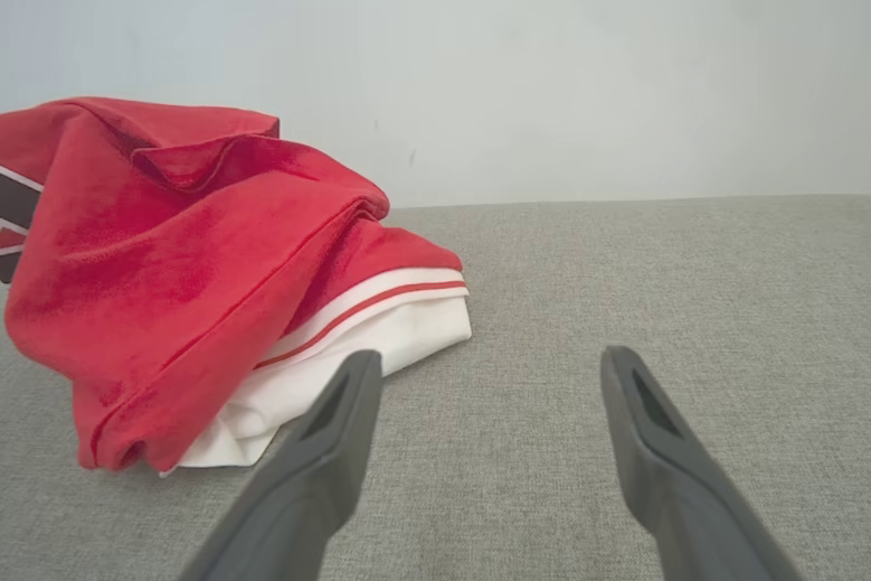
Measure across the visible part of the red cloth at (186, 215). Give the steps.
Real size: about 14.9 cm
Edges: (11, 338), (293, 142)
Size in pixels = sqrt((293 - 11)^2 + (338 - 142)^2) = 343 px
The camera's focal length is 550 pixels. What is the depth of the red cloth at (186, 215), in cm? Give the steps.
Depth = focal length * real size / size in pixels = 550 * 14.9 / 343 = 23.9 cm
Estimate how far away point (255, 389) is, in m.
0.225
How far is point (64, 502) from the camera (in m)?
0.207
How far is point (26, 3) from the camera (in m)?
0.525
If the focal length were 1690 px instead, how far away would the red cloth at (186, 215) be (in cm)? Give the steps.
Depth = focal length * real size / size in pixels = 1690 * 14.9 / 343 = 73.4 cm
